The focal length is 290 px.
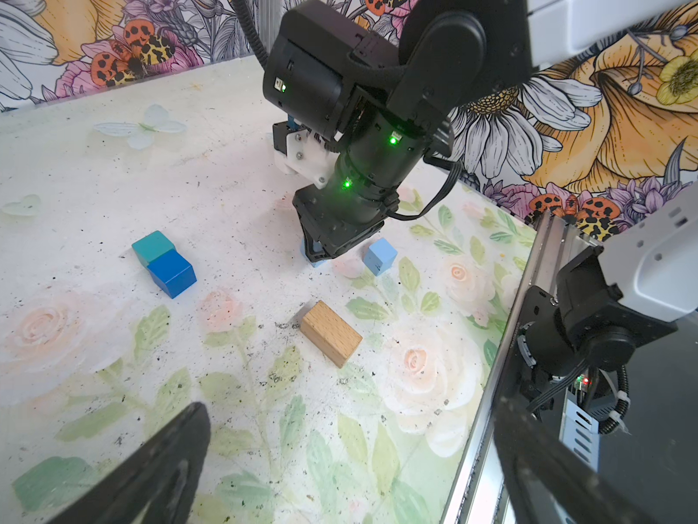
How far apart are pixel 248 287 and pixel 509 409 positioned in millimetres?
305

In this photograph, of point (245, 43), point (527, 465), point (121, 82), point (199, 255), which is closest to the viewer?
point (527, 465)

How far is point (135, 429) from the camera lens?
25.4 cm

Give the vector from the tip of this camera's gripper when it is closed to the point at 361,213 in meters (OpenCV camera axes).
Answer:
(0.010, -0.090, 0.174)

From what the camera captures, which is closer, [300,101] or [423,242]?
[300,101]

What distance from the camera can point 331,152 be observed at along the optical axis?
0.291 metres

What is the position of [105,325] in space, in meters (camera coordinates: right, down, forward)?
(-0.237, 0.057, 0.293)

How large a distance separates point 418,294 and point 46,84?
25.25 inches

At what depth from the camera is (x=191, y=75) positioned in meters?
0.566

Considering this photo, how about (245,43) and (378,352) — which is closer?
(378,352)

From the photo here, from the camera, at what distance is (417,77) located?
161 mm

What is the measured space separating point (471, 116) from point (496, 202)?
0.540 feet

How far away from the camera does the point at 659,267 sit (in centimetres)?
22.2

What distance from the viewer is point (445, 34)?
0.470ft

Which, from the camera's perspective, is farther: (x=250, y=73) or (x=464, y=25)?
(x=250, y=73)

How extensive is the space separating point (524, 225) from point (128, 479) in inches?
23.47

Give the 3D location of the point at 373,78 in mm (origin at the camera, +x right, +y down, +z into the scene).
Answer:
(15, -107, 180)

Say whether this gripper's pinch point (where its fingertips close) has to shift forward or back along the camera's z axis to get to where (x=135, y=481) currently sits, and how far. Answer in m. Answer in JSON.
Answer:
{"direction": "back", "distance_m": 0.029}

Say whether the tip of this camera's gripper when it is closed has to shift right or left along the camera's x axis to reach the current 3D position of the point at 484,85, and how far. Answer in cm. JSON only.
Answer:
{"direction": "right", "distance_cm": 7.6}

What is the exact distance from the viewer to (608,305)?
254mm

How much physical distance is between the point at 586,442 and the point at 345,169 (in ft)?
1.244

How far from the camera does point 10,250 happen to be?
312mm

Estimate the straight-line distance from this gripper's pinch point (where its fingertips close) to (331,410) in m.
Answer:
0.217

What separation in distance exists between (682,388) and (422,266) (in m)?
0.378

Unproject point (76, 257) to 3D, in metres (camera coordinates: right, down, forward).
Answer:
(-0.293, -0.005, 0.323)

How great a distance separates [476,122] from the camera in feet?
1.829

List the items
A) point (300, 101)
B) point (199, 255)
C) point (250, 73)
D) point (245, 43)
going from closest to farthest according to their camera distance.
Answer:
point (300, 101), point (199, 255), point (250, 73), point (245, 43)
